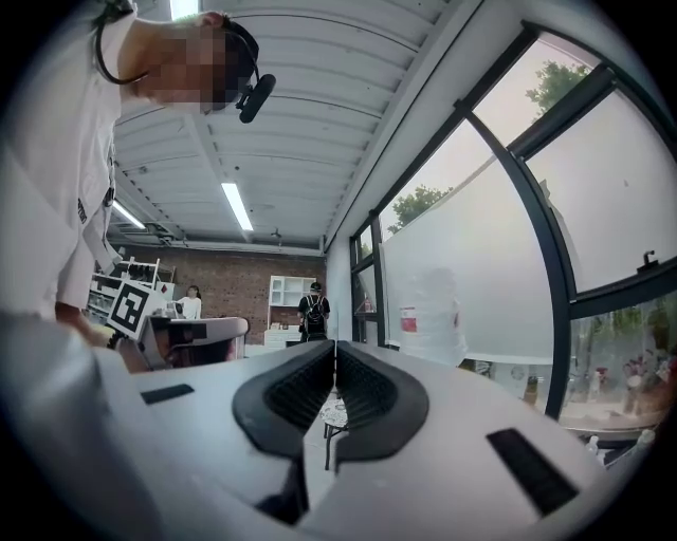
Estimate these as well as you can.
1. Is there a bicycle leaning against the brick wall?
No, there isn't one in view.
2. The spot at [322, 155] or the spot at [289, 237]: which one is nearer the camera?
The spot at [322, 155].
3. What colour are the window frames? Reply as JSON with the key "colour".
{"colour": "black"}
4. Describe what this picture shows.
A fisheye view past a gripper's black jaws shows a room with a white ceiling, a brick back wall and large windows, with a person in a white top close by on the left and two other people further back.
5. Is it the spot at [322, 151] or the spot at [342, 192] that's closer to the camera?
It's the spot at [322, 151].
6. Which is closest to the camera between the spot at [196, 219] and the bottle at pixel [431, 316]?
Going with the bottle at pixel [431, 316].
